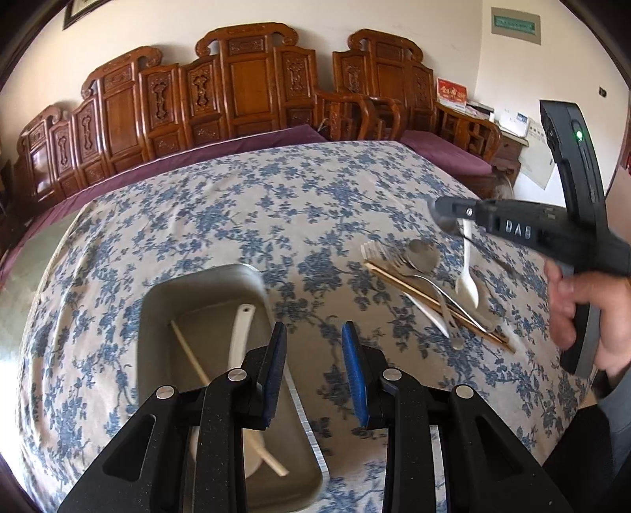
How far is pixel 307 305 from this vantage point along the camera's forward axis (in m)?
0.26

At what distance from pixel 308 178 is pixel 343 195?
0.09 metres

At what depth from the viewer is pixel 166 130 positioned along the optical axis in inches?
35.55

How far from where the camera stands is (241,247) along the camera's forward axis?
31.8cm

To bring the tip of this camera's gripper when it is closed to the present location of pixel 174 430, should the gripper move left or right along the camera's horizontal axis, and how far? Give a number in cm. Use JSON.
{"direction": "left", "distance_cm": 4.3}

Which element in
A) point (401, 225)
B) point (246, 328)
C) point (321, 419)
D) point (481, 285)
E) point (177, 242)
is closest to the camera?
point (321, 419)

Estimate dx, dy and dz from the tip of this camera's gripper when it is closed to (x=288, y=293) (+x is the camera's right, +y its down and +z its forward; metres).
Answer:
(-0.029, -0.007, 0.135)

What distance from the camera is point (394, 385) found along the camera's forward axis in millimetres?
73

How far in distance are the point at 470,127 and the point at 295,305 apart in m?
1.45

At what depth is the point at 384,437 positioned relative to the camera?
16.1cm

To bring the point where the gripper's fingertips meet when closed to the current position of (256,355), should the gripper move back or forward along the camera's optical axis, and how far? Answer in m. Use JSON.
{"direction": "back", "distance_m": 0.036}

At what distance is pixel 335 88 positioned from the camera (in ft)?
3.46

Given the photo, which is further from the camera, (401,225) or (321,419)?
(401,225)

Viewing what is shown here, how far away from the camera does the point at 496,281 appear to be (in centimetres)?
28.0

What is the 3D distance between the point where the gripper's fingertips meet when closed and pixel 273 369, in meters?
0.05

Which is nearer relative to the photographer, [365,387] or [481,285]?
[365,387]

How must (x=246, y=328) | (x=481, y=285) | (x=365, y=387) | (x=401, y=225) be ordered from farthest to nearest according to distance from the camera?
(x=401, y=225) > (x=481, y=285) > (x=246, y=328) > (x=365, y=387)

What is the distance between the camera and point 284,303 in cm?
25.7

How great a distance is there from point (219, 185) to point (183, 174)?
154mm

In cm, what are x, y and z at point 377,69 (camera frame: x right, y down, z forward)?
(35.9, -114.4, 101.3)

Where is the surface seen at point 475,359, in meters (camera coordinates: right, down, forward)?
(0.172, 0.097, 0.205)

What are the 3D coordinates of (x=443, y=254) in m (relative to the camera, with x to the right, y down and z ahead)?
(0.184, -0.020, 0.314)

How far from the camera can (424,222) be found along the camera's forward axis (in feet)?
1.20

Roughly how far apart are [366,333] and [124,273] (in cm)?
34.1

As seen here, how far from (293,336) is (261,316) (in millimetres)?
39

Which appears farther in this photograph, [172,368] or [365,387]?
[172,368]

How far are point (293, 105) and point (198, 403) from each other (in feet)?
4.32
